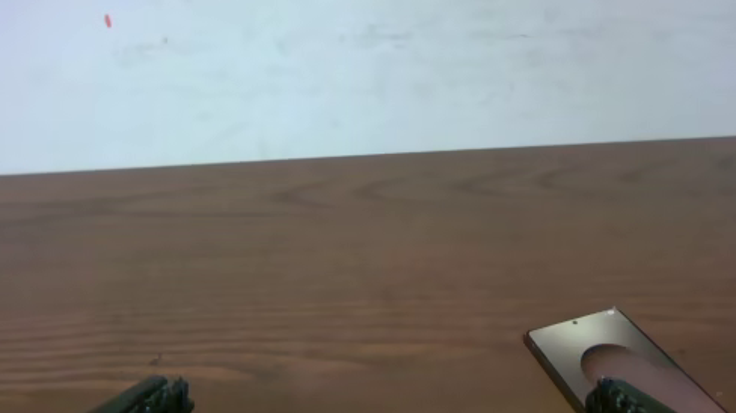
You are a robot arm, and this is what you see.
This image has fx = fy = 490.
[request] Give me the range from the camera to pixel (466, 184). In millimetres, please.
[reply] Its depth is about 547 mm.
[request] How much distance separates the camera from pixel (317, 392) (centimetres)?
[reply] Roughly 30.0 cm.
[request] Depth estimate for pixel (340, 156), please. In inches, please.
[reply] About 24.4 in from the camera.
